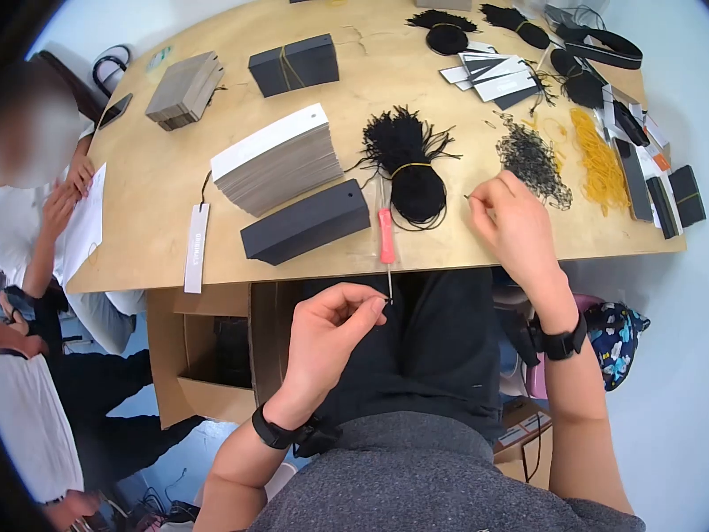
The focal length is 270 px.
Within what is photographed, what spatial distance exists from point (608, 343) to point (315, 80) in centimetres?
77.9

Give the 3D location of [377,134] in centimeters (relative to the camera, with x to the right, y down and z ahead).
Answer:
(2.7, -17.5, 33.3)

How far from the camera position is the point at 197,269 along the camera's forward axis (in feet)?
1.085

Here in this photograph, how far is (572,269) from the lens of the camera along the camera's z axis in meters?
0.782

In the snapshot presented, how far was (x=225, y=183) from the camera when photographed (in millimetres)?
242

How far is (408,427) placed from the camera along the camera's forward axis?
33.1 centimetres

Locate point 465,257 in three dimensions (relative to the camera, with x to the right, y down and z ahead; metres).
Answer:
(0.130, -0.010, 0.303)

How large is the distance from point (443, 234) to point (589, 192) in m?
0.266

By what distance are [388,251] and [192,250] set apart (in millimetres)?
271

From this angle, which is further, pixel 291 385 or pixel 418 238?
pixel 418 238

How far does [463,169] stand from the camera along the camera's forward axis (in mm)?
315

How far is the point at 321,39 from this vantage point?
0.952 feet

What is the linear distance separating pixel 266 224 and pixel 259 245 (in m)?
0.021

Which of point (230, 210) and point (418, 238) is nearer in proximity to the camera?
point (418, 238)

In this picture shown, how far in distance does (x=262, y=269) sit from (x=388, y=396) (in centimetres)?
27.2

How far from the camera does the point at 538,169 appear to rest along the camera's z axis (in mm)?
305

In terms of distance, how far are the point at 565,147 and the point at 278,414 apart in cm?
53.7

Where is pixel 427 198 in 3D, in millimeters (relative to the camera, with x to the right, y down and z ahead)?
(85, -81, 307)

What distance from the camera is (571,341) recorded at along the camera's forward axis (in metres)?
0.209

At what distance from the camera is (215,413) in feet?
2.373

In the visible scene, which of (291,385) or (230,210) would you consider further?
(230,210)
